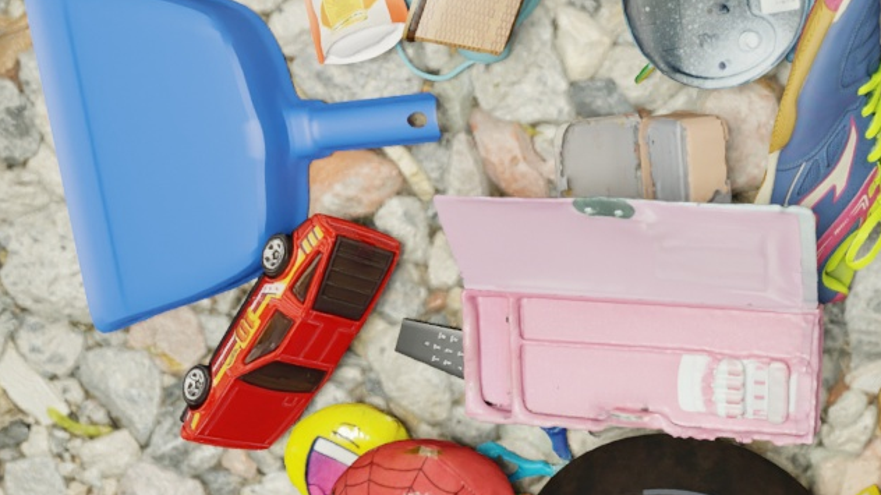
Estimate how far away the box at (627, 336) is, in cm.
79.4
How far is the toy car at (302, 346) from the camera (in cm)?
86.9
